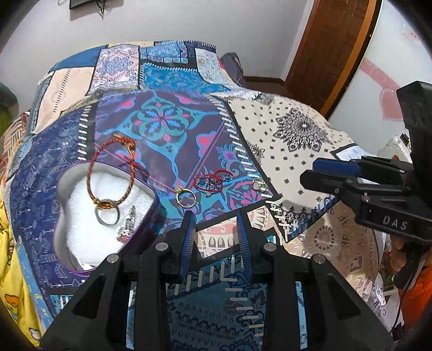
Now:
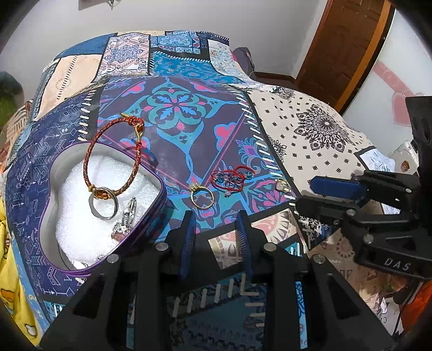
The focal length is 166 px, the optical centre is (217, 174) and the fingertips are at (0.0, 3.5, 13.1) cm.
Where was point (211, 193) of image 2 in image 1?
[193, 194]
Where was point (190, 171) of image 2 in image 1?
[176, 176]
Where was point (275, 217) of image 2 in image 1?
[252, 213]
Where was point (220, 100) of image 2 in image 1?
[202, 111]
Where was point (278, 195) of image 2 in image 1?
[255, 194]
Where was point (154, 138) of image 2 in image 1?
[144, 149]
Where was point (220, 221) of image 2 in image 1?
[202, 217]
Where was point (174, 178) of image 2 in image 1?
[162, 182]
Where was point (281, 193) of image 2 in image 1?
[258, 192]
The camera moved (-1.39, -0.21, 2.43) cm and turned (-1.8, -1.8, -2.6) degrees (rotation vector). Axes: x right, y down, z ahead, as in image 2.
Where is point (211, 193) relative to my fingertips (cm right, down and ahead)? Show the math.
Same point in image 1: (193, 194)
Lens distortion: small
With the camera's turn undone = (193, 194) rotated by (1.8, 1.8, 2.6) degrees = (198, 188)
Disparity in x = 198 - 211 = -13 px
Pixels from centre = 198 - 217 = -19 px
Depth = (focal length * move right - pixels from centre * move ahead) / disparity = (166 * (-1.39) - (-19) * 2.43) / (-13) = (-230.74 - (-46.17)) / (-13) = -184.57 / (-13) = 14.2 cm
Right of the camera = (x - centre x) * depth / focal length = (211 - 217) * 14.2 / 166 = -0.5 cm
Down from the camera = (y - centre y) * depth / focal length = (193 - 174) * 14.2 / 166 = 1.6 cm
From the fingertips = (right, down, depth) - fingertips = (-0.5, 1.6, 14.2) - (0.0, 3.5, 13.1) = (-0.5, -1.9, 1.1) cm
Between the fingers? no
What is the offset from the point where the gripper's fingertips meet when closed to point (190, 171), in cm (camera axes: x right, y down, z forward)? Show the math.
Same point in image 1: (176, 176)
Lens distortion: small
With the camera's turn undone = (176, 176) rotated by (1.8, 1.8, 2.6) degrees = (182, 169)
Disparity in x = 182 - 190 = -8 px, too small to triangulate
Depth ~ 15.1 cm
Right of the camera = (x - centre x) * depth / focal length = (190 - 217) * 15.1 / 166 = -2.5 cm
Down from the camera = (y - centre y) * depth / focal length = (171 - 174) * 15.1 / 166 = -0.3 cm
From the fingertips = (right, down, depth) - fingertips = (-2.5, -0.3, 15.1) - (0.0, 3.5, 13.1) = (-2.5, -3.8, 2.0) cm
Between the fingers? no
